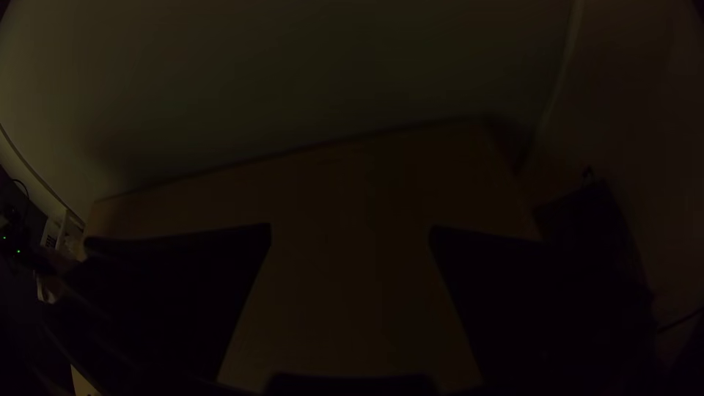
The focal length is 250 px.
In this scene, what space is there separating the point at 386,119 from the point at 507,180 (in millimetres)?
252

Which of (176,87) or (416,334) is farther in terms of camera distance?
(176,87)

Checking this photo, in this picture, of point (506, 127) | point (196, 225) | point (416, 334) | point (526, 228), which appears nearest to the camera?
point (416, 334)

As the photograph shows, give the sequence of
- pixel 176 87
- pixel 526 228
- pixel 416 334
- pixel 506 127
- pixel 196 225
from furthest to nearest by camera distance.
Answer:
pixel 506 127 → pixel 196 225 → pixel 176 87 → pixel 526 228 → pixel 416 334

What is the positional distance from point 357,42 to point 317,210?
0.269m

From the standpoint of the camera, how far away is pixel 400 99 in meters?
0.448

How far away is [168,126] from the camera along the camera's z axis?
16.16 inches

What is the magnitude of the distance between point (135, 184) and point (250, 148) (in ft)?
1.352

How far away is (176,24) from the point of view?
0.269 metres

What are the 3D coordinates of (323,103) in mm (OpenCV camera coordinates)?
(-47, -114, 434)

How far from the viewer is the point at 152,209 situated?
459mm

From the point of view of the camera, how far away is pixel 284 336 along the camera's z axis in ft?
0.882

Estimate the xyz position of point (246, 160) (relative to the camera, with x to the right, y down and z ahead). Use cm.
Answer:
(-22.6, -1.4, 51.3)

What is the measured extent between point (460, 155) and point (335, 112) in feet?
0.777

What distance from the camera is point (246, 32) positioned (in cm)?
31.2

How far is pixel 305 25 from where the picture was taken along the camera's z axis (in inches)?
12.62

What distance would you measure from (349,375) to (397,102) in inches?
17.50

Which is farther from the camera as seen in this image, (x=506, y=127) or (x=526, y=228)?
(x=506, y=127)

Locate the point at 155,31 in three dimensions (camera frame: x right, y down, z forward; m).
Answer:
(-0.310, -0.216, 0.264)

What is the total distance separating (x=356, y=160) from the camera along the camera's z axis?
44.0cm

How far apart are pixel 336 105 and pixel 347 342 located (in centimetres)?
37.7

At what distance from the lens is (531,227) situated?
0.298m

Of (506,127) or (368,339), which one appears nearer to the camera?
(368,339)
